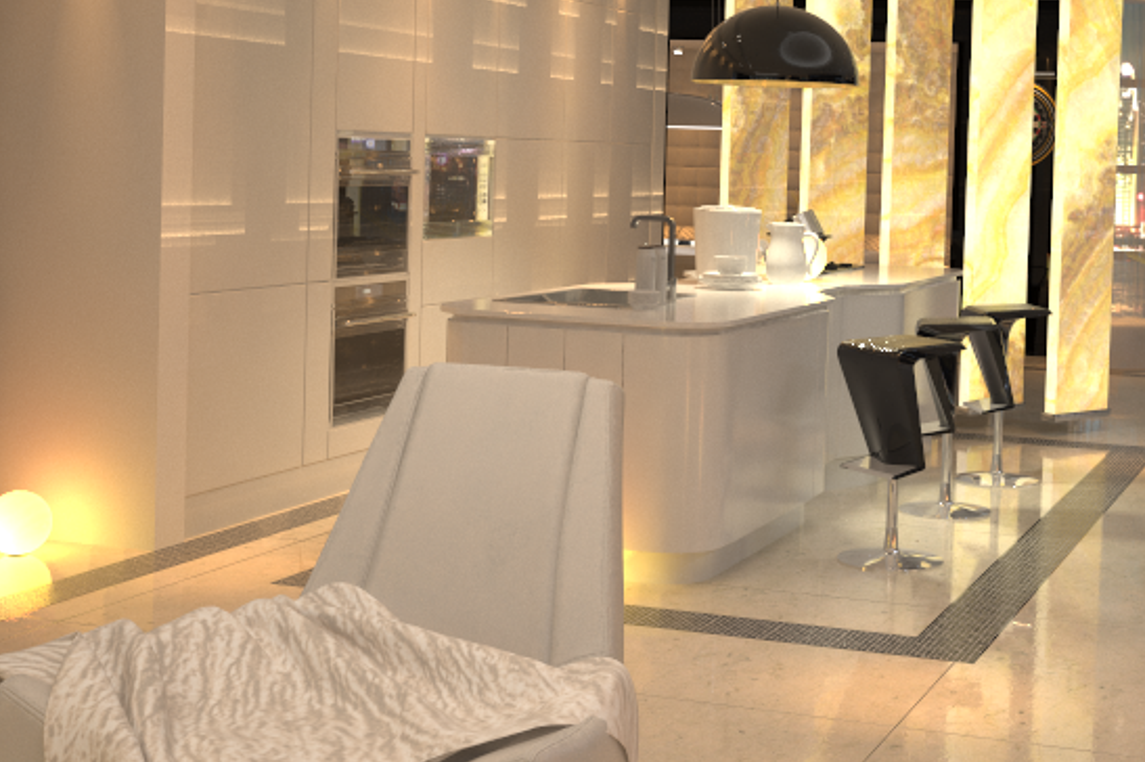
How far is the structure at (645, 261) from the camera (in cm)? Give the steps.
Endpoints: (661, 212), (668, 300)
Real span ≈ 31.9 cm
Apparent span = √((668 - 661)² + (300 - 212)²) = 88 px
Focal length ≈ 1860 px
Distance = focal length · real span / apparent span = 1860 · 31.9 / 88 = 674.2 cm
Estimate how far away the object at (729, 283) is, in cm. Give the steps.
Endpoints: (696, 280), (764, 285)
Real span ≈ 27.4 cm
Apparent span = √((764 - 696)² + (285 - 280)²) = 68 px
Distance = focal length · real span / apparent span = 1860 · 27.4 / 68 = 749.5 cm
